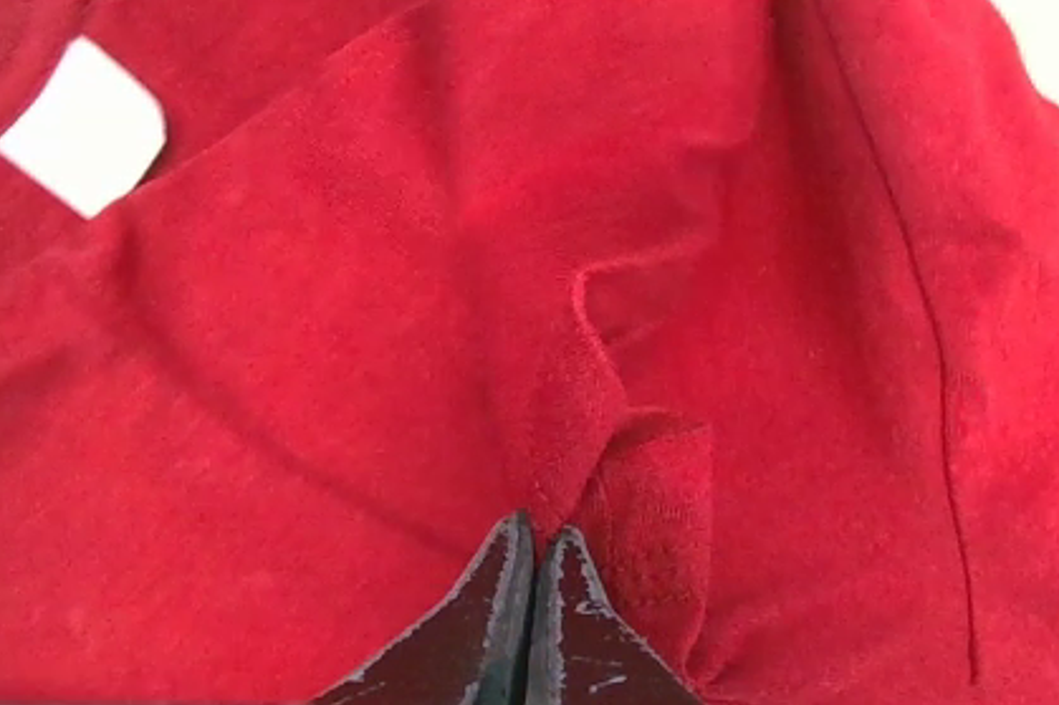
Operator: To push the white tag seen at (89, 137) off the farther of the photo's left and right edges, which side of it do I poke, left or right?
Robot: left
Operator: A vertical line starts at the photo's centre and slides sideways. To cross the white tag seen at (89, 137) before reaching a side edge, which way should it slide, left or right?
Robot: left
